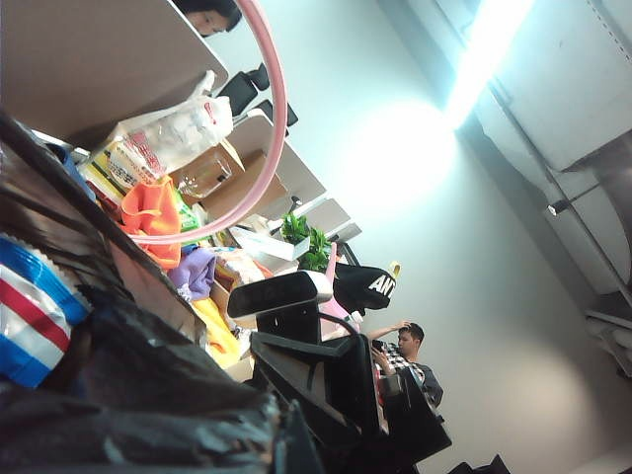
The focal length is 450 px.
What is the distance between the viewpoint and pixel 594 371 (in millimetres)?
4794

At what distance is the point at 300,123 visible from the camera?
16.629 ft

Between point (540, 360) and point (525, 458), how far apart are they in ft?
3.411

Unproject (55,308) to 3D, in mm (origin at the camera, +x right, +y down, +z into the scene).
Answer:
(-118, 31, 199)

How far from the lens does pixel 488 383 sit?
483.7 centimetres

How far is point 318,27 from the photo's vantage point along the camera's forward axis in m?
5.130

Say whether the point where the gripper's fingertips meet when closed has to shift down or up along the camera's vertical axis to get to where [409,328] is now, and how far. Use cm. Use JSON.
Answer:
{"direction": "down", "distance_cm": 75.4}

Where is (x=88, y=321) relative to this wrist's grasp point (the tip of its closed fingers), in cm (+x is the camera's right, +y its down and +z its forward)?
(-10.4, 0.2, 12.1)

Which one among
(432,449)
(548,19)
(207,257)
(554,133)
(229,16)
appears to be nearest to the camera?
(432,449)

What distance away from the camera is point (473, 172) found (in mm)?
4950

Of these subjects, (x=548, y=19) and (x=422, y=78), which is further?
(x=422, y=78)

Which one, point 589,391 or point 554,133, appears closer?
point 554,133

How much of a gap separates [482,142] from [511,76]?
1444mm

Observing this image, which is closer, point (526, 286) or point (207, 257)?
point (207, 257)

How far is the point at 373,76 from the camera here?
505.8 centimetres

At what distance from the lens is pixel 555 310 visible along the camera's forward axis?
483.8cm

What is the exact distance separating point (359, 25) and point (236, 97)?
2348 mm

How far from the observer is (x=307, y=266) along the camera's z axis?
1576mm

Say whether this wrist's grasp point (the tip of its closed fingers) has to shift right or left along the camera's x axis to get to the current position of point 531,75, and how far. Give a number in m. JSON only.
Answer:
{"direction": "right", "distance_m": 1.518}

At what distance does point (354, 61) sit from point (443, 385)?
3.722 meters

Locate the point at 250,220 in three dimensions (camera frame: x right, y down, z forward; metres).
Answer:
(-0.315, -0.075, 1.898)

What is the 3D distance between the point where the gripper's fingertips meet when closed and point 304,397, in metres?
0.132

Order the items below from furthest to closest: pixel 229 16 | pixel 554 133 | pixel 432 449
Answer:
1. pixel 554 133
2. pixel 229 16
3. pixel 432 449

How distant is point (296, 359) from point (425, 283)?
4.843m

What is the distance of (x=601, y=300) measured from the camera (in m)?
4.762

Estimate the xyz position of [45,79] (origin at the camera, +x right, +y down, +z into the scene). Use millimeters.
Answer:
(-423, -241, 683)

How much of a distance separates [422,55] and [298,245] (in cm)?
423.3
